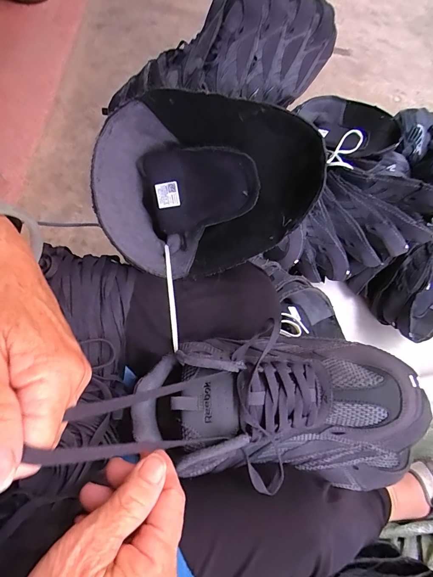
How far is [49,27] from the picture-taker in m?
1.193

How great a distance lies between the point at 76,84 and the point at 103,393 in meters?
1.102

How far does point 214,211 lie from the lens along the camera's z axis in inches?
13.80

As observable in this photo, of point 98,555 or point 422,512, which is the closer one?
point 98,555

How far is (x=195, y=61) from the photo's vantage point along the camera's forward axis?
0.624m

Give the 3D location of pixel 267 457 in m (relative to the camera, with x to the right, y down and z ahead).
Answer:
(0.048, 0.159, 0.311)

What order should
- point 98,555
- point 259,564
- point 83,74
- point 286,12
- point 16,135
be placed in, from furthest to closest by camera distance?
point 83,74 → point 16,135 → point 286,12 → point 259,564 → point 98,555

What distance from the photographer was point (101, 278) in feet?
1.092

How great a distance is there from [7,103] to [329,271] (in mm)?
976

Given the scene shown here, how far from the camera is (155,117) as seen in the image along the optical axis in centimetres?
33.3

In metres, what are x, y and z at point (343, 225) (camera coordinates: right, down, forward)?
(0.260, -0.128, 0.677)

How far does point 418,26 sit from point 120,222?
1.862 meters

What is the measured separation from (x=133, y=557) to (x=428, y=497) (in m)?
0.562

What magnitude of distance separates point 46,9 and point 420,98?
1402 mm

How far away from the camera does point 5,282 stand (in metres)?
0.163

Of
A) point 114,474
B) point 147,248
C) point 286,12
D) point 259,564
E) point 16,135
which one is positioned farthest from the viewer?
point 16,135

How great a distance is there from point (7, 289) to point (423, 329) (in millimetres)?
755

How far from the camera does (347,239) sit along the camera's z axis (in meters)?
0.674

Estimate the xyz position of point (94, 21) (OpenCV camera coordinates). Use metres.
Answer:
(-0.433, -0.953, 1.178)

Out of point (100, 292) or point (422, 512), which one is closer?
point (100, 292)

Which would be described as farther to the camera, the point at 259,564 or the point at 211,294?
the point at 211,294

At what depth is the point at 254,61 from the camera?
0.603m

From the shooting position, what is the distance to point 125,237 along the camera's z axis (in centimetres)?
37.2
